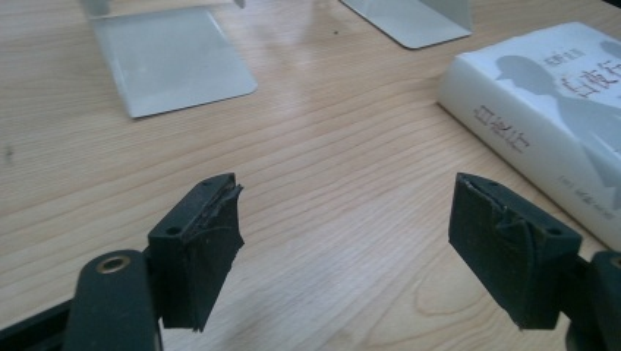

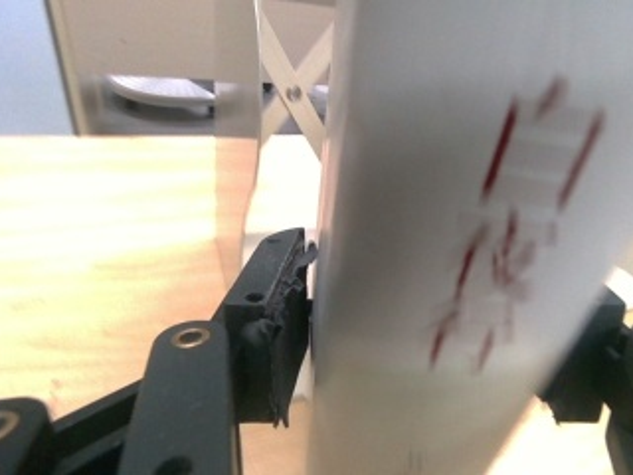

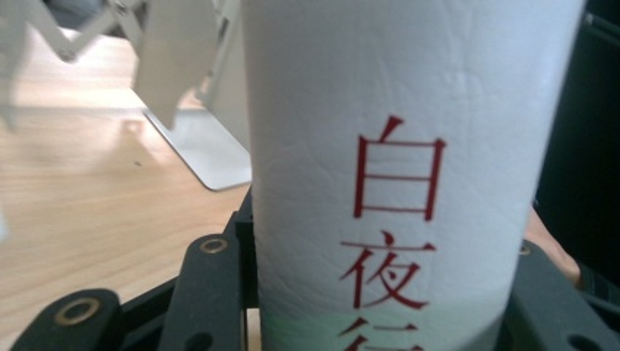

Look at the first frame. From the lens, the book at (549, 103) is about 18.1 cm away.
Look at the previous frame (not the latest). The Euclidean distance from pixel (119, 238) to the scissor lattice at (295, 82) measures 15.0 cm.
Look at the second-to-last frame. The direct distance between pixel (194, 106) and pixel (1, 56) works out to 65.1 cm.
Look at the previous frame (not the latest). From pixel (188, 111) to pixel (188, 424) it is 190.8 cm.
